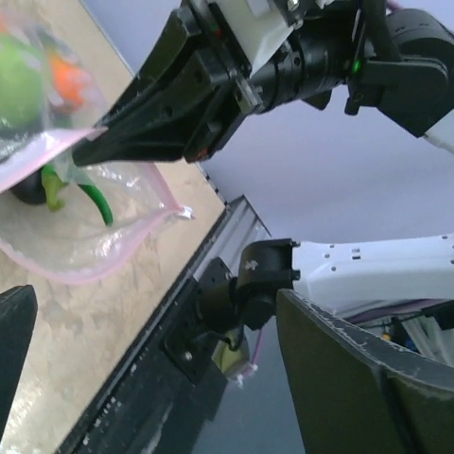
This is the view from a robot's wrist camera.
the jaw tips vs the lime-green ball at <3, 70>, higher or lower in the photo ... lower
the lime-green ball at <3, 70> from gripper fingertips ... 271 mm
